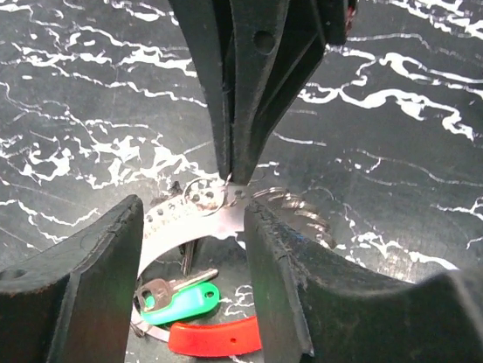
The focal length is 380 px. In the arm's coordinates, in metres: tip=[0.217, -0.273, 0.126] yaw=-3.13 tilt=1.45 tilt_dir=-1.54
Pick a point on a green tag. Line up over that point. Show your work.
Green tag: at (196, 299)
Going straight down, the gripper lands at: (215, 278)
Gap right in the picture ~ -0.011 m
Gap up in the picture ~ -0.015 m
Picture right, in the arm's axes = (cos(yaw), sin(yaw)) = (cos(-3.13), sin(-3.13)) = (-1.000, -0.012)
Picture up, in the arm's axes = (-sin(yaw), cos(yaw)) = (0.012, -1.000)
Move = gap right * picture right + gap up * picture up = -0.011 * (-1.000, -0.012) + (-0.015) * (0.012, -1.000) = (0.011, 0.015) m
Goal = tip + move = (0.217, -0.273) + (0.011, 0.015) = (0.228, -0.258) m
Length of the move = sqrt(0.011**2 + 0.015**2) = 0.019 m
Lined up already (within 0.02 m)? 0.019 < 0.02, so yes
